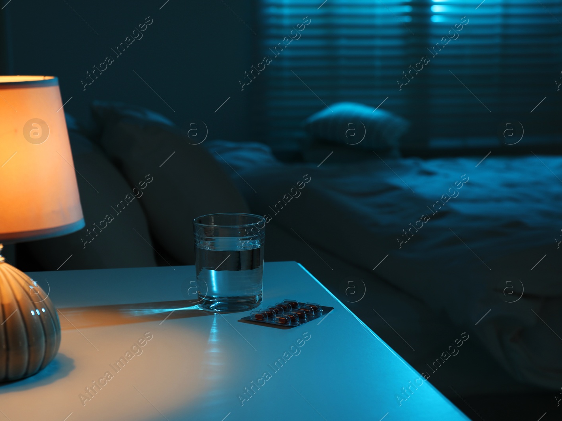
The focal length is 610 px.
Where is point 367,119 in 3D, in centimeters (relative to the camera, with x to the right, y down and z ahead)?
(43, -45, 303)

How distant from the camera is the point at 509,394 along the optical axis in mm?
1322

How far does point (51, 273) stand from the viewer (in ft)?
3.29

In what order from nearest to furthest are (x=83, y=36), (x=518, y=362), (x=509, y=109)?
(x=518, y=362) → (x=83, y=36) → (x=509, y=109)

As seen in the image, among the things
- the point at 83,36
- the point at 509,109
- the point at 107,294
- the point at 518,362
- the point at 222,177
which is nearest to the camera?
the point at 107,294

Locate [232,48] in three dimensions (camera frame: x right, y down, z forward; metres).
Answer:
(-0.27, -0.89, 3.35)

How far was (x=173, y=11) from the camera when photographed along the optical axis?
323 cm

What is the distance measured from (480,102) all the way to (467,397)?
2.74m

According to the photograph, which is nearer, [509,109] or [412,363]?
[412,363]

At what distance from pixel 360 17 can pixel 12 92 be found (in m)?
3.17

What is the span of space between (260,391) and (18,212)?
0.29m

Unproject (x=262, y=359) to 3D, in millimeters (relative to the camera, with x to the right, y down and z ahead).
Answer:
(-20, 159, 653)

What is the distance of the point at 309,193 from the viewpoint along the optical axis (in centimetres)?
163

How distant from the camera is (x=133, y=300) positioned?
86cm

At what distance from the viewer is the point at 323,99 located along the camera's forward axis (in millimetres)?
3507

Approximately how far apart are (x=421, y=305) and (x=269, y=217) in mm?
479

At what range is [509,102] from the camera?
375 cm

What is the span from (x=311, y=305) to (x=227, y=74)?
2711 mm

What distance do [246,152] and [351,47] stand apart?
1389 mm

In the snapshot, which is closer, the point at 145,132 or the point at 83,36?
the point at 145,132

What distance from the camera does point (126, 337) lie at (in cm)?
71

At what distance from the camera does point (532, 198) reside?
1.82 metres

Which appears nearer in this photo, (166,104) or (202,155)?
(202,155)
